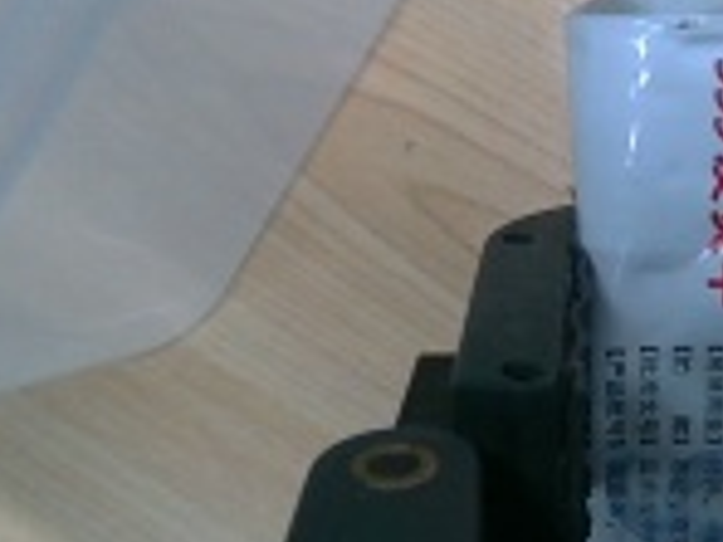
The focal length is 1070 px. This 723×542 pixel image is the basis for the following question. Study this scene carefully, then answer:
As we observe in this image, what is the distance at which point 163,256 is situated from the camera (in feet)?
0.698

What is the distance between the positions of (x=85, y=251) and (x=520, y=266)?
0.140m

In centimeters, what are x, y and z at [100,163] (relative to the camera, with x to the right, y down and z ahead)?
(-4.7, -2.1, 21.5)

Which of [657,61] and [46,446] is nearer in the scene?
[657,61]

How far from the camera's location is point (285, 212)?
0.207m

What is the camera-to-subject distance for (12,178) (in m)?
0.220

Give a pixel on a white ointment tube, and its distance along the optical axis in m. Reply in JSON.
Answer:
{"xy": [681, 305], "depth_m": 0.089}

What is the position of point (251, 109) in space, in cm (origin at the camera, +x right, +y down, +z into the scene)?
(-1.9, -3.0, 20.6)

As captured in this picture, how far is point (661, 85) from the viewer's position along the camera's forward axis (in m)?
0.086

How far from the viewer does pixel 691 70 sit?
8.5 cm

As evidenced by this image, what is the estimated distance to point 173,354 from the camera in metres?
0.214

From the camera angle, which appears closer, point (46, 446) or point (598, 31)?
point (598, 31)

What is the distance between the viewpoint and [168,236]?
0.212 meters

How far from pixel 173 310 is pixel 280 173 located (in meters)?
0.033

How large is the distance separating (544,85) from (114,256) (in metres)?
0.087

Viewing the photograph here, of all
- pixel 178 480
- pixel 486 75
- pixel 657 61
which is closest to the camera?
pixel 657 61

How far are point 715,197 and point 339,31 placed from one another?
125 mm

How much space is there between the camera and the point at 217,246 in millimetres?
210
